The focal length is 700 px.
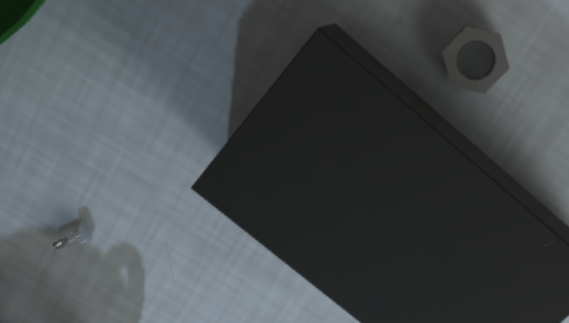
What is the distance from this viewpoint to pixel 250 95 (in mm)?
408

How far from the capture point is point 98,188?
1.442 feet

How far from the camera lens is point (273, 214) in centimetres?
35.4

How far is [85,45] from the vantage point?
1.381 ft

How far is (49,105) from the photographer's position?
0.433m

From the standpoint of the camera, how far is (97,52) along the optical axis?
0.420 meters

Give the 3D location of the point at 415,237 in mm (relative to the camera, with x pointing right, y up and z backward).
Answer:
(66, -38, -342)

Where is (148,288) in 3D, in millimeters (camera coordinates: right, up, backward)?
(-83, -80, -449)

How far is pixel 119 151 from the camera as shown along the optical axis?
0.432 metres

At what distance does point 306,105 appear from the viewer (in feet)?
1.110

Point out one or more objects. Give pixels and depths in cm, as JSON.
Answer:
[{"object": "bolt", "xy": [77, 234], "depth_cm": 43.6}, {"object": "box", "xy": [399, 218], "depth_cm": 34.2}, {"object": "nut", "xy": [487, 77], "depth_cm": 36.3}]
